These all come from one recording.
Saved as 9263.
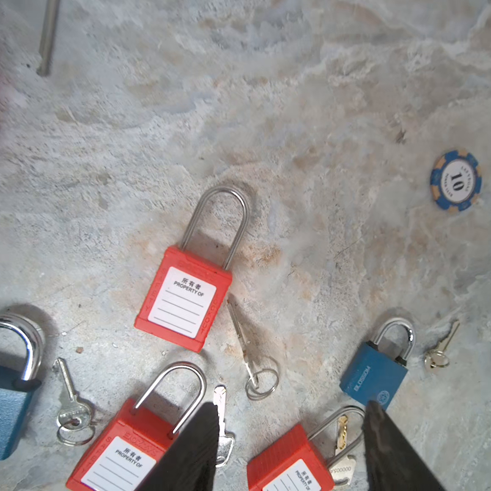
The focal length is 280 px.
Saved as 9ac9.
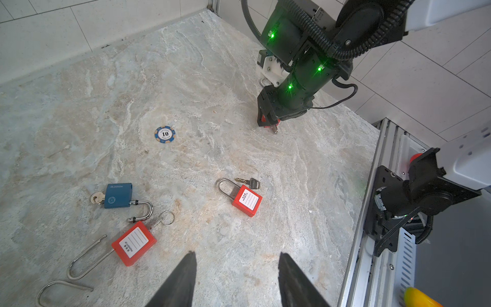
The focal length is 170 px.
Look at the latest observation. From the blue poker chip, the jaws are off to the right as seen in the photo.
